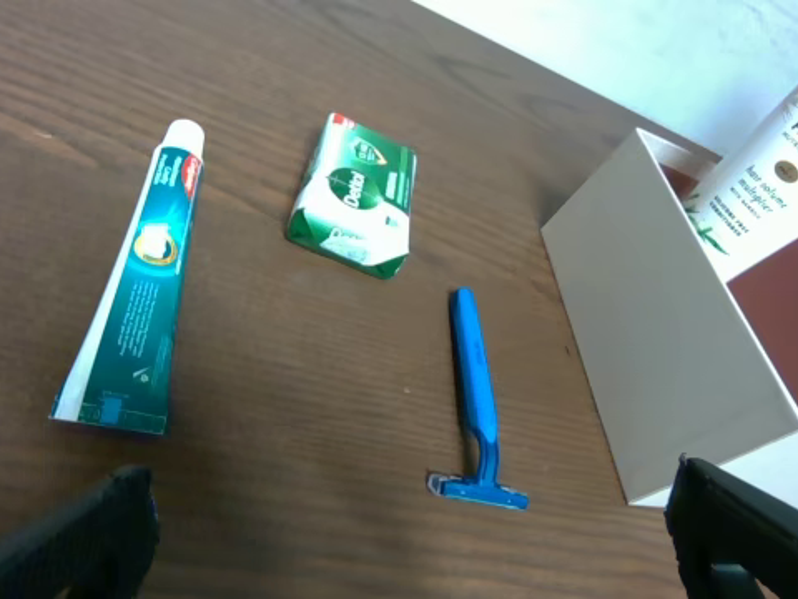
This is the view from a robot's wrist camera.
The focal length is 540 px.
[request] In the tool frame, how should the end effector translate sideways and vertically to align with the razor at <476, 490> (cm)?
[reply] Right by 3.0 cm, then down by 9.2 cm
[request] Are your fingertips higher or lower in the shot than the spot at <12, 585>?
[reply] Higher
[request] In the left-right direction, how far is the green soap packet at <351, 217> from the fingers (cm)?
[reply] Left by 2.3 cm
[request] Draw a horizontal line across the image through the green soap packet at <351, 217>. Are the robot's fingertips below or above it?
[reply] Below
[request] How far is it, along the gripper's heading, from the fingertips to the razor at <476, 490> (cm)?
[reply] 9.1 cm
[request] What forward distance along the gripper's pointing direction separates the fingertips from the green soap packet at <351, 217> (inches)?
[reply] 6.9 in
